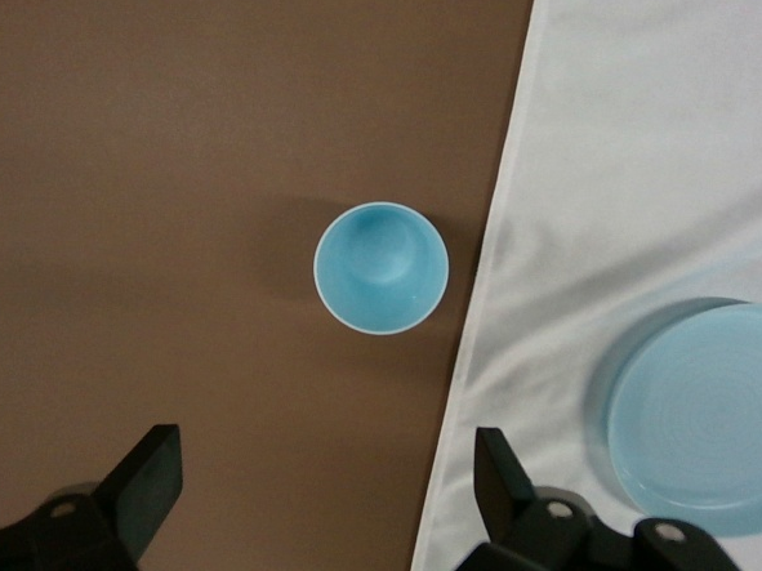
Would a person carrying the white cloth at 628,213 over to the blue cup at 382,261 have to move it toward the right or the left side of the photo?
left
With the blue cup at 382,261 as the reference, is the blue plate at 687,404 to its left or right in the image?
right
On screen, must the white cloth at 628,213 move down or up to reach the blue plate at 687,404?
down
